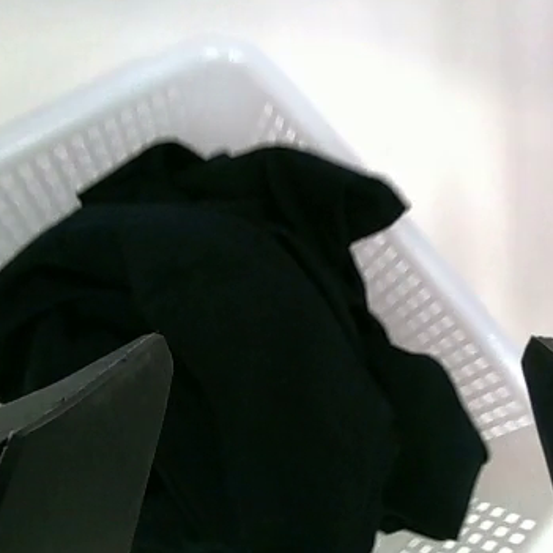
Q1. Based on the image, should the gripper go left or right to approach the white basket @ column 230, row 49?
A1. Left

Q2. Keeping the gripper still, would the black t-shirt @ column 230, row 366 need to go left to be in line with it? (Y/N)
A2. N

Q3. In the image, to move the white basket @ column 230, row 49 to the black t-shirt @ column 230, row 366, is the direction down or up?
A3. Down

